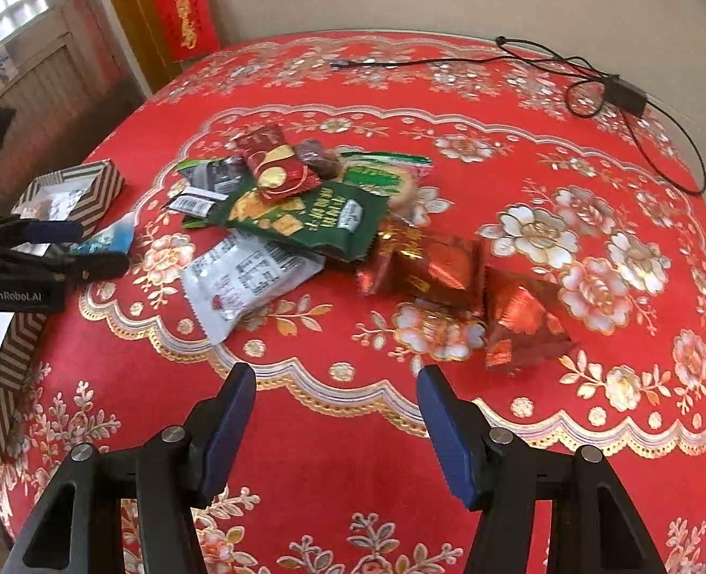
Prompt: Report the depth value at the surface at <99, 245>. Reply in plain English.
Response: Estimated at 20.3 centimeters.

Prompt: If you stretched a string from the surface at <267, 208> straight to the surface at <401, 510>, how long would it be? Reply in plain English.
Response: About 17.0 centimeters apart.

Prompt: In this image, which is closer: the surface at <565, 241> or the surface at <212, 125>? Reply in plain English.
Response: The surface at <565, 241> is closer.

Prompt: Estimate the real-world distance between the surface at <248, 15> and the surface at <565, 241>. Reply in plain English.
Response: About 68.7 centimeters, straight-line.

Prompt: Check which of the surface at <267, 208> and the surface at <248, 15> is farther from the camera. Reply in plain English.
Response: The more distant is the surface at <248, 15>.

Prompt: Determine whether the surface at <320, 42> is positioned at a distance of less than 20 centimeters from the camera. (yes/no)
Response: no

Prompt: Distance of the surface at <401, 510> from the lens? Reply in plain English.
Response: About 12.7 centimeters from the camera.

